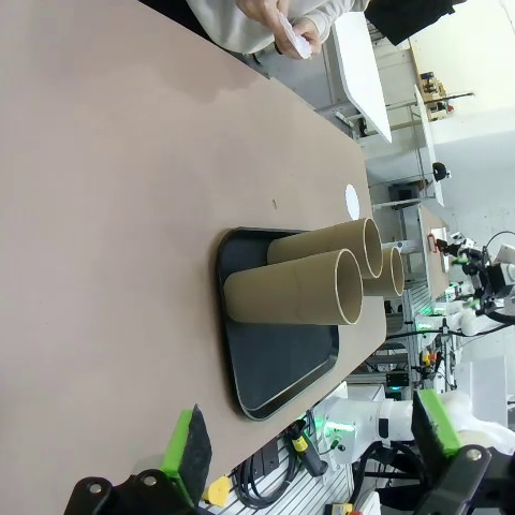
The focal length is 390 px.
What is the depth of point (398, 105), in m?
3.948
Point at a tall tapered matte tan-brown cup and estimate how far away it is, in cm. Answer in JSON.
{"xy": [315, 290], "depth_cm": 40.9}
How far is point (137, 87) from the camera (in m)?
0.372
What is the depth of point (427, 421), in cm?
10.5
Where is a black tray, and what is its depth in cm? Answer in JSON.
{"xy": [275, 359], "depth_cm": 57.0}
